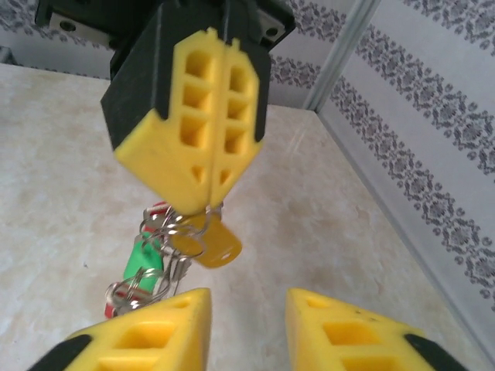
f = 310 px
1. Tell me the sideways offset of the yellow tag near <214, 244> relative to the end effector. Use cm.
Around 1.5 cm left.
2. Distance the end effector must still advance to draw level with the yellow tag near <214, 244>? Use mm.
Around 43 mm to go.
